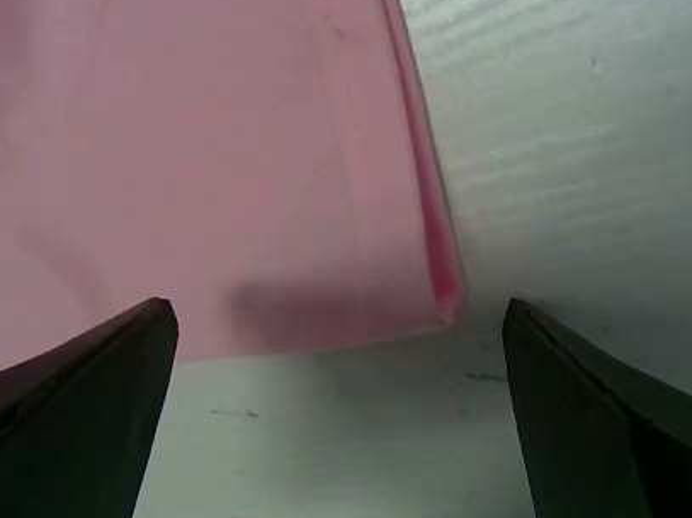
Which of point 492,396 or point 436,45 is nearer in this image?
point 436,45

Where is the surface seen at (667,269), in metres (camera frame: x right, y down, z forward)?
(0.065, 0.002, 0.132)

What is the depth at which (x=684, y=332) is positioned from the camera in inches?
5.31

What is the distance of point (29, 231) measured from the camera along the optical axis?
20.3 centimetres

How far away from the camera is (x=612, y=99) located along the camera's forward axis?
0.415 feet

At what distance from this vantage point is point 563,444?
0.109 metres

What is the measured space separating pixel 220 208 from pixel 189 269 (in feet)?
0.070

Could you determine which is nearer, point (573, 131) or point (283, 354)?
point (573, 131)

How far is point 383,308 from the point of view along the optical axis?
0.162 m

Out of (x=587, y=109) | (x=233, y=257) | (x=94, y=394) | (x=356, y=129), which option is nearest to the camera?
(x=94, y=394)

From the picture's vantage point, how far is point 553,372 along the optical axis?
115 millimetres

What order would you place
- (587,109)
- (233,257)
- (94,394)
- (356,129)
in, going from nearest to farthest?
(94,394) < (587,109) < (356,129) < (233,257)

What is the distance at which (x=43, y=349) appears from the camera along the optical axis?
217 mm

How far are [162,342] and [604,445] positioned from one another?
9.2cm

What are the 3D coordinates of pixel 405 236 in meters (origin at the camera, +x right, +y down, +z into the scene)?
(0.014, -0.005, 0.153)

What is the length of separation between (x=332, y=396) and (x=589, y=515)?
89mm

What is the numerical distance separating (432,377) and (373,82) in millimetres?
72

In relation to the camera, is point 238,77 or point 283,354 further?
point 283,354

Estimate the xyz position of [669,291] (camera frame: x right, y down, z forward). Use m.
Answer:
(0.066, 0.007, 0.134)

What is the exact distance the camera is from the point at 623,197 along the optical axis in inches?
5.17

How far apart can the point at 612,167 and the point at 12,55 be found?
159mm

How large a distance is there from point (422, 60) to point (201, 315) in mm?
93

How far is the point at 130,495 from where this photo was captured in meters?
0.126
